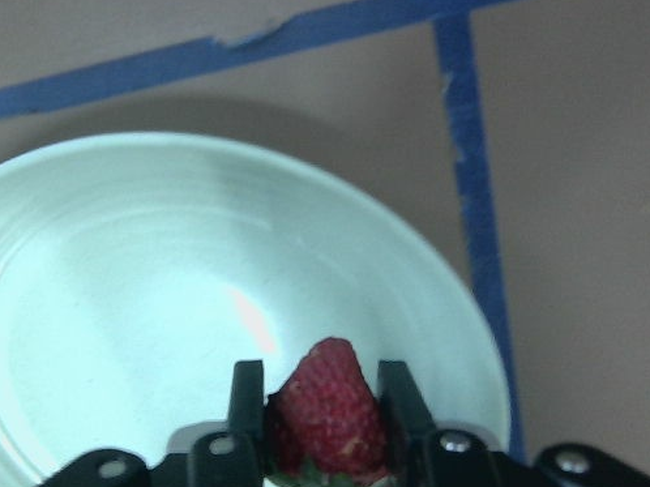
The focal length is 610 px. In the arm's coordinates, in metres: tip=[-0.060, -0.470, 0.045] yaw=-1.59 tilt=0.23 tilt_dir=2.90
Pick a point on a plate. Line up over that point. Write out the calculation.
Plate: at (76, 304)
Where the gripper would land: (323, 399)
Offset right in the image ≈ -0.080 m
Offset up in the image ≈ 0.004 m
Image right, in the arm's axes = (cos(yaw), sin(yaw)) = (cos(-1.59), sin(-1.59)) = (-0.019, -1.000)
Image up, in the arm's axes = (-sin(yaw), cos(yaw)) = (1.000, -0.019)
Move = offset right × image right + offset up × image up = -0.080 × (-0.019, -1.000) + 0.004 × (1.000, -0.019) = (0.006, 0.080) m
New position = tip + move = (-0.060, -0.470) + (0.006, 0.080) = (-0.054, -0.390) m
Length of the move = √(0.006² + 0.080²) = 0.080 m
Lined up already (within 0.02 m)? 0.080 ≥ 0.02, so no
